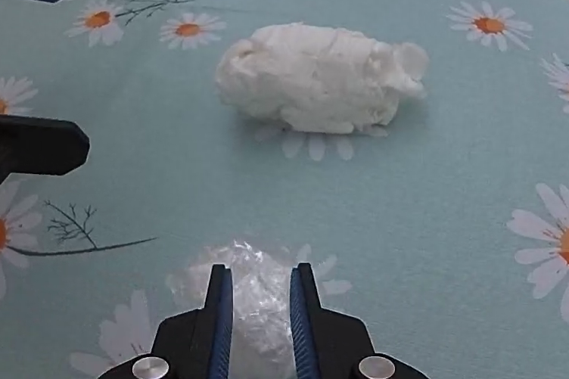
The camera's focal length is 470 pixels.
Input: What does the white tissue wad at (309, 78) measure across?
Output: 43 mm
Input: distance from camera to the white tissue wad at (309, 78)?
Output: 175 mm
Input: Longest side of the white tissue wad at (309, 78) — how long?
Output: 86 mm
